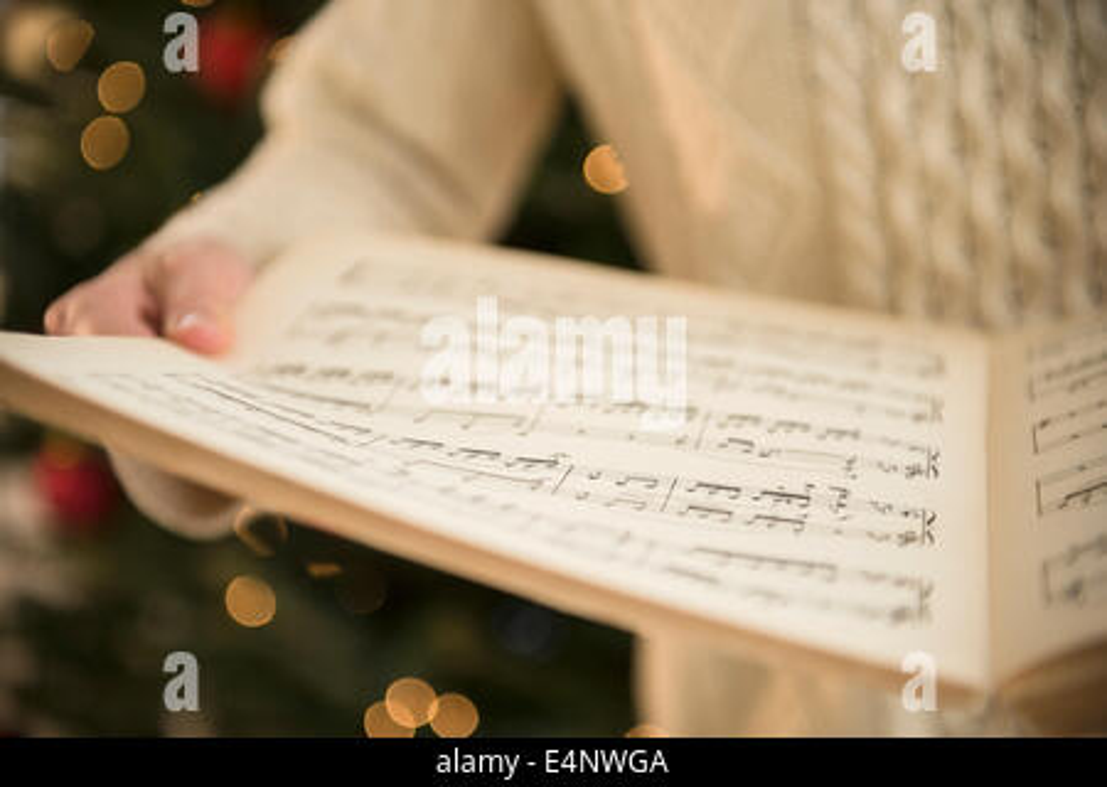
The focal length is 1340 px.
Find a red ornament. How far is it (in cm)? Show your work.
Location: (75, 485)
Edges: (47, 438), (102, 527)
Size in the image = √((102 − 47)² + (527 − 438)²) = 105 px
Actual size ≈ 6.5 cm
Distance = focal length × actual size ÷ size in the image = 1340 × 6.5 ÷ 105 = 83.0 cm
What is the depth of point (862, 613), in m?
0.300
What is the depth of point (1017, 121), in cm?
45.4
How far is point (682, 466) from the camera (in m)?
0.355
